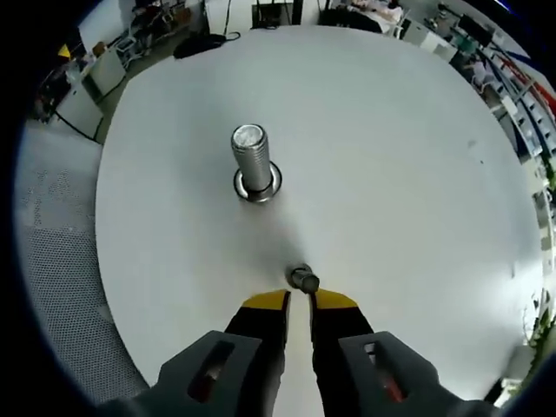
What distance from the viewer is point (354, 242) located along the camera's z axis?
14.1 centimetres

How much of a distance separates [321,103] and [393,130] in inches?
3.62

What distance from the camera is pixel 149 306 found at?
0.112 m

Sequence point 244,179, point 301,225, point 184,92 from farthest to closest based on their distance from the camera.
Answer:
point 184,92, point 301,225, point 244,179

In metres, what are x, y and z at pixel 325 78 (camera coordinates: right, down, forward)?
(0.047, -0.178, 0.202)

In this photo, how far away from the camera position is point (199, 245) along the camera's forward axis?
133mm

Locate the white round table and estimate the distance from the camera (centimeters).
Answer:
(417, 174), 16.6 centimeters

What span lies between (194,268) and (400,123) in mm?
275

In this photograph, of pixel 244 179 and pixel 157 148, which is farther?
pixel 157 148

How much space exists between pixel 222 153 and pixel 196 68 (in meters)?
0.208

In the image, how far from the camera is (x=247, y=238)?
137mm

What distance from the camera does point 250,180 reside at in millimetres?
117

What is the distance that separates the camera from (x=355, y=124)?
17.8cm

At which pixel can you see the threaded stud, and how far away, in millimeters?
(251,160), 94 millimeters

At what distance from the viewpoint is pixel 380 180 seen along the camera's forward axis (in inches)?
6.28

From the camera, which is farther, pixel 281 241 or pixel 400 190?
pixel 400 190

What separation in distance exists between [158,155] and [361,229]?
214mm

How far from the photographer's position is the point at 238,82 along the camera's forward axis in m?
0.191

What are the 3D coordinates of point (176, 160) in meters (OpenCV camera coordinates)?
(-0.113, -0.049, 0.153)
